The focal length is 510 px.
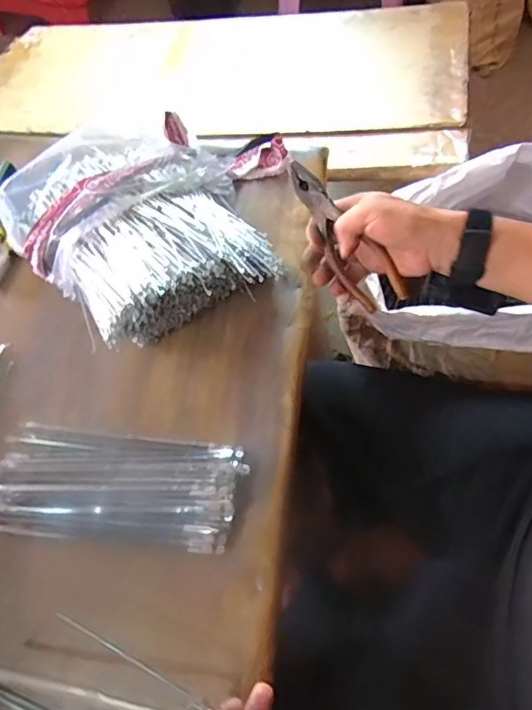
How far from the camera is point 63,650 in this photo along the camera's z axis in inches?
16.39

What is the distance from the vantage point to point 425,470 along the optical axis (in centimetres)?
50.0

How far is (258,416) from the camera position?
1.503ft

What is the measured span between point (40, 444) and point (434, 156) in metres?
0.58

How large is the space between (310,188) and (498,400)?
295mm

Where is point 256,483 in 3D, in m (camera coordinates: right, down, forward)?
(-0.003, 0.099, 0.431)

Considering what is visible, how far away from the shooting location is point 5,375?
1.679ft

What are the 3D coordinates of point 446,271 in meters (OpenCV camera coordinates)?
(0.156, -0.073, 0.411)

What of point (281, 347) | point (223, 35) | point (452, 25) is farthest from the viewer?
point (223, 35)

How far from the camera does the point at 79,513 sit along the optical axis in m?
0.44

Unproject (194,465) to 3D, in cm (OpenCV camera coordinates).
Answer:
(-5.2, 8.3, 43.3)

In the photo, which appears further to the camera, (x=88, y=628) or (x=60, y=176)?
(x=60, y=176)

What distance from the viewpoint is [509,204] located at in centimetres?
72.0

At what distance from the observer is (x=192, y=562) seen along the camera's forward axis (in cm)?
41.7

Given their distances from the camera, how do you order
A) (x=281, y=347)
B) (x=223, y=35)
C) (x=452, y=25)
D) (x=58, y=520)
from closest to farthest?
(x=58, y=520) < (x=281, y=347) < (x=452, y=25) < (x=223, y=35)

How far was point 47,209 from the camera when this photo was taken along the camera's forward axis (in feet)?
1.63

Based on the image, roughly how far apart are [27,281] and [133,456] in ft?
0.72

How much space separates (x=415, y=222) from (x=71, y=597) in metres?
0.38

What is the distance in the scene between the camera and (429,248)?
394 millimetres

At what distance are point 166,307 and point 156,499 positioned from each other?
15.4 cm

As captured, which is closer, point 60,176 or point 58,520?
point 58,520

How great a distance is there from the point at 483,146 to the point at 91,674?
1563 millimetres

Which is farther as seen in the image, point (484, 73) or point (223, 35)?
point (484, 73)
